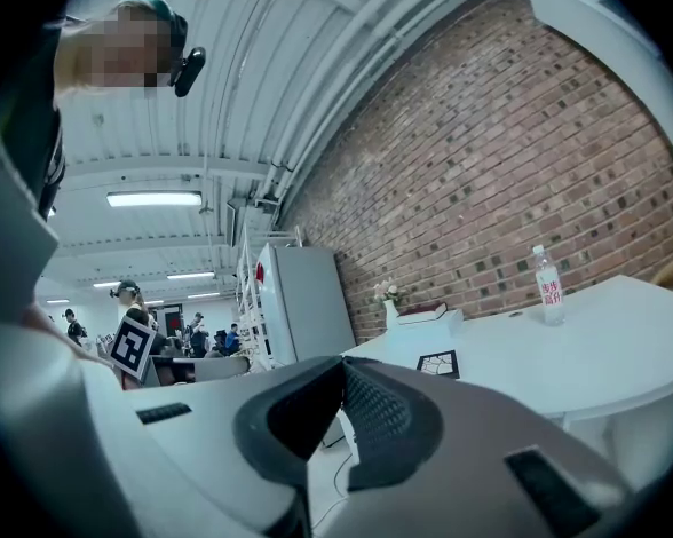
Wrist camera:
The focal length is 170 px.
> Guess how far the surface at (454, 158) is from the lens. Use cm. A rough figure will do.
~69 centimetres
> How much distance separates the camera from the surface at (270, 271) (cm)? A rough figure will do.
~117 centimetres
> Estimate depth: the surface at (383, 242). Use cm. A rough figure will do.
~112 centimetres
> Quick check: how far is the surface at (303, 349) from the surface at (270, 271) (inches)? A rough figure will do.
~23 inches
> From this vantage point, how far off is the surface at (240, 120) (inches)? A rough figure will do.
~53 inches
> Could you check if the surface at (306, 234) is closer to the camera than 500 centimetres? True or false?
true
